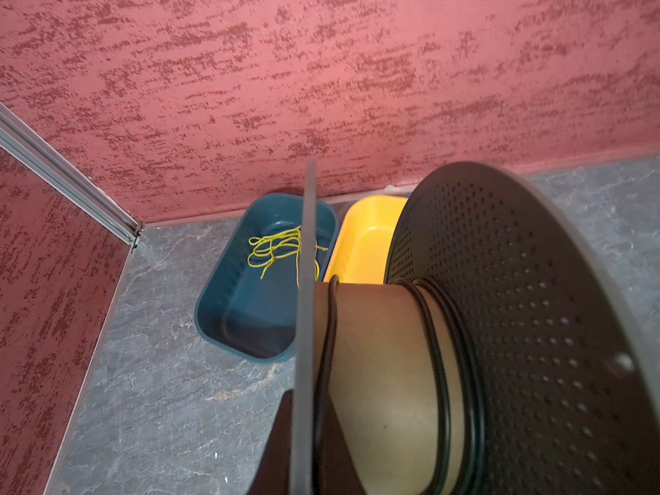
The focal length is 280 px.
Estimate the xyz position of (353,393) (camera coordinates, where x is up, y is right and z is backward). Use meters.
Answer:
(-0.050, 0.008, -0.103)

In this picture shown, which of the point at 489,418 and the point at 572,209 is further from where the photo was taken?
the point at 572,209

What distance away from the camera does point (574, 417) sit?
7.7 cm

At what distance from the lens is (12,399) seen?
1.182 feet

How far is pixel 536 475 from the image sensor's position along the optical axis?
0.288ft

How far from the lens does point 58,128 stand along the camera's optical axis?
39.4cm

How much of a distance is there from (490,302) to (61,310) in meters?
0.623

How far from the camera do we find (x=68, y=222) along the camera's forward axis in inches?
18.27

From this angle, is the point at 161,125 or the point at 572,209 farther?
the point at 572,209

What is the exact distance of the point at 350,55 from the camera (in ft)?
1.128

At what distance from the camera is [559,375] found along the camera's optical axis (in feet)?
0.267

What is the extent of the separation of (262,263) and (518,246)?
0.414m

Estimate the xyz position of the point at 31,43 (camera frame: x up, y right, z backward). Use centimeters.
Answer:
(23.0, -36.0, -30.1)

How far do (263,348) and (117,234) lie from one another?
0.432 metres

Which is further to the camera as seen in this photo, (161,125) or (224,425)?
(161,125)

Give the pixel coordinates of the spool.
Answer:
(383, 364)

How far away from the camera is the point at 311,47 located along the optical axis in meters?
0.331

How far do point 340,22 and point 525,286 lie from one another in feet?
1.100
